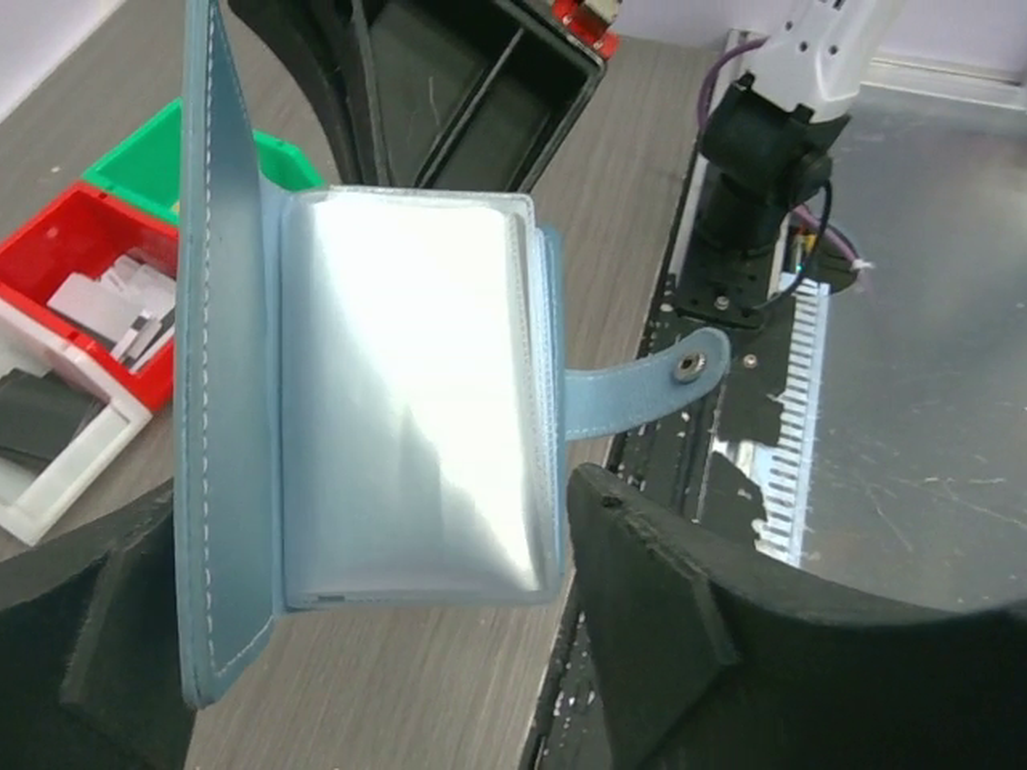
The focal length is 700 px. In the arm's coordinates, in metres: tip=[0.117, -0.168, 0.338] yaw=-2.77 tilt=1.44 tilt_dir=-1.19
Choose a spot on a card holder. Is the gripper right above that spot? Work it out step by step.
Card holder: at (384, 405)
Where the gripper would land: (398, 472)
Gap right in the image ≈ -0.003 m
Gap up in the image ≈ 0.013 m
Image right, in the arm's axes = (cos(yaw), sin(yaw)) = (cos(-2.77), sin(-2.77)) = (-0.932, -0.363)
Image up, in the arm's axes = (-sin(yaw), cos(yaw)) = (0.363, -0.932)
Move = gap right · image right + gap up · image up = -0.003 · (-0.932, -0.363) + 0.013 · (0.363, -0.932) = (0.008, -0.011) m
New position = tip + move = (0.117, -0.168) + (0.008, -0.011) = (0.125, -0.179) m
Distance to move = √(0.008² + (-0.011)²) = 0.014 m
Lined up (within 0.02 m)? 0.014 < 0.02, so yes
